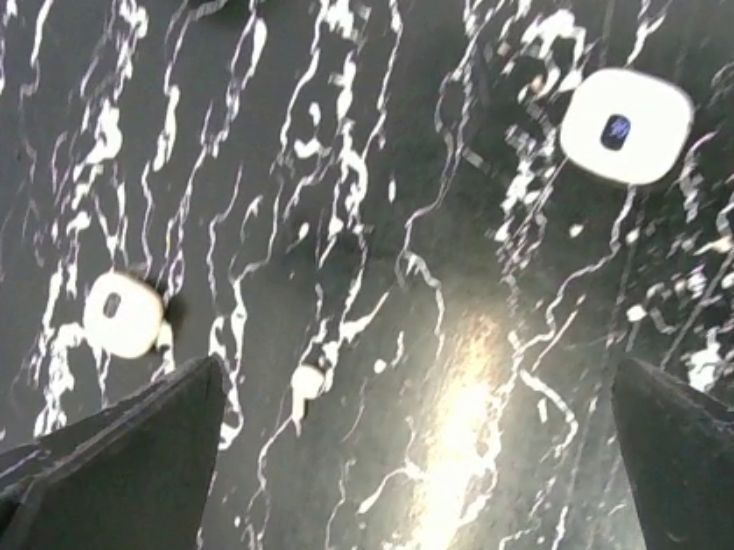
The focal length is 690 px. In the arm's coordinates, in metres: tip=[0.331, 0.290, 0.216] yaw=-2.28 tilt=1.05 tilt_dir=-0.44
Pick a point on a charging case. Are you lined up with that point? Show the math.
Charging case: at (626, 130)
Spot straight below the gripper: (591, 365)
Gap right in the image ≈ 0.025 m
Gap up in the image ≈ 0.103 m
Image right, in the arm's axes = (cos(yaw), sin(yaw)) = (cos(-2.28), sin(-2.28)) = (-0.651, -0.759)
Image up, in the arm's axes = (-sin(yaw), cos(yaw)) = (0.759, -0.651)
Move = gap right × image right + gap up × image up = 0.025 × (-0.651, -0.759) + 0.103 × (0.759, -0.651) = (0.062, -0.086) m
Goal = tip + move = (0.331, 0.290) + (0.062, -0.086) = (0.393, 0.204) m
Length of the move = √(0.062² + (-0.086)²) = 0.106 m
Lined up (within 0.02 m)? 0.106 ≥ 0.02, so no
